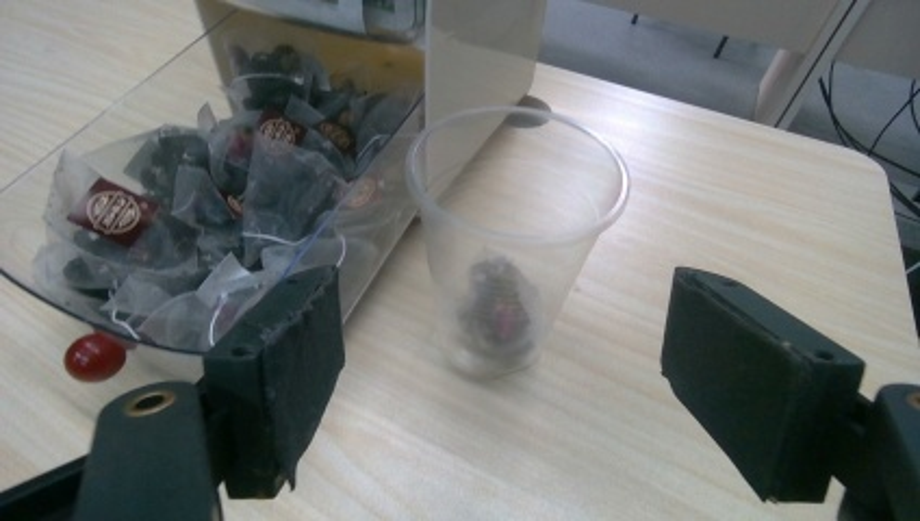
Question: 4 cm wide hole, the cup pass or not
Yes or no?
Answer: no

